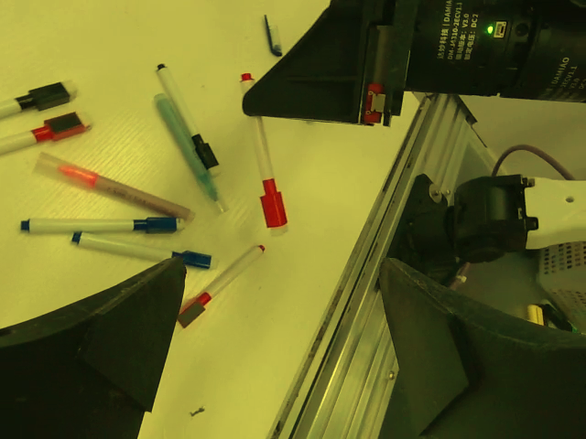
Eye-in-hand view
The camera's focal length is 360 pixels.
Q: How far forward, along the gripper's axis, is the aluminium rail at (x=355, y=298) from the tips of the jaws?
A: ~10.9 cm
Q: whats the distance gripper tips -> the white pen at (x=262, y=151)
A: ~12.4 cm
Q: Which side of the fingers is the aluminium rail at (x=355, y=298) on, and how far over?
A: right by 7.5 cm
